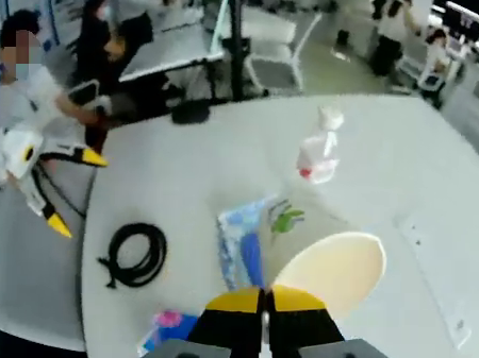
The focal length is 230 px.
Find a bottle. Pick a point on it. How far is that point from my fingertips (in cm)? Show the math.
Where the fingertips would meet: at (278, 276), depth ~ 12.8 cm
Bottle: at (317, 158), depth ~ 30.4 cm
Ahead = object depth - fingertip depth = 30.4 - 12.8 = 17.6 cm
Right of the fingertips ~ 6.8 cm
Down from the fingertips ~ -9.2 cm
Total distance = sqrt(ahead**2 + right**2 + down**2) = sqrt(17.6**2 + 6.8**2 + (-9.2)**2) = 21.0 cm
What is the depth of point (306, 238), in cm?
10.5
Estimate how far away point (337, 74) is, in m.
2.70
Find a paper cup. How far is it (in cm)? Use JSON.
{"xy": [292, 241], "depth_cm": 11.0}
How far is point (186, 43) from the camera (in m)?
0.57
